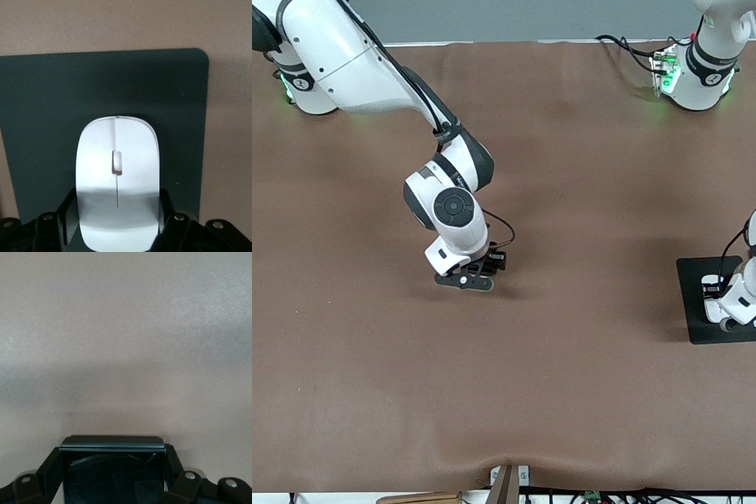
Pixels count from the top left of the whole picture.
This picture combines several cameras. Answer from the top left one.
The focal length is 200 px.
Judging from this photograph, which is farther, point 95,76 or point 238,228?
point 238,228

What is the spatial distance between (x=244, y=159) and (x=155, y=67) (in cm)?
10.5

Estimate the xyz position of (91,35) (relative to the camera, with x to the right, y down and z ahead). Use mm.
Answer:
(-24, -64, 145)

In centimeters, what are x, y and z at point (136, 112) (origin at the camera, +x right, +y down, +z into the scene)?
(0.8, -1.1, 15.6)

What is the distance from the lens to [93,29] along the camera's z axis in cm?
14.4

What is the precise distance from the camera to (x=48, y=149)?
0.17 m

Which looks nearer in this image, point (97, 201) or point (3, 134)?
point (97, 201)

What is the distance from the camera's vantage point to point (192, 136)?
6.28 inches

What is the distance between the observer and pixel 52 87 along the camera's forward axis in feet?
0.51

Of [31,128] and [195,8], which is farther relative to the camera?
[31,128]

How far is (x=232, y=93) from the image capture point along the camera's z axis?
0.495 feet

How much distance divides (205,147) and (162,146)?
3.4cm

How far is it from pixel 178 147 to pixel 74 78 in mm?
96

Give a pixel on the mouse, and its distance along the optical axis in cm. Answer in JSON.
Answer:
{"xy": [118, 179], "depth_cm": 13.7}

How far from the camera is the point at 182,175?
0.17 meters

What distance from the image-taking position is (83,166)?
0.14 meters

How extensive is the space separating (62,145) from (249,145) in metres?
0.15

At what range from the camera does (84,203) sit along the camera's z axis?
0.463ft
